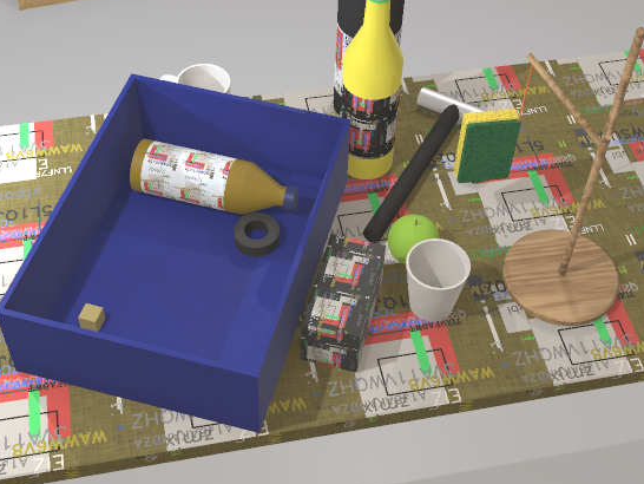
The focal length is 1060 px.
**Question:** Can you tell if the box at (342, 302) is closer to the camera than the spot at (249, 79)? Return a boolean.
**Answer:** True

**Question:** Can you tell if the spot at (275, 116) is closer to the camera than the spot at (10, 318)? Return a boolean.
**Answer:** False

**Question:** how far the spot at (10, 318) from the spot at (237, 341)
**Answer:** 0.27 meters

**Question:** how far away is the bottle at (205, 178) from the camera in this shot
**Answer:** 1.37 meters

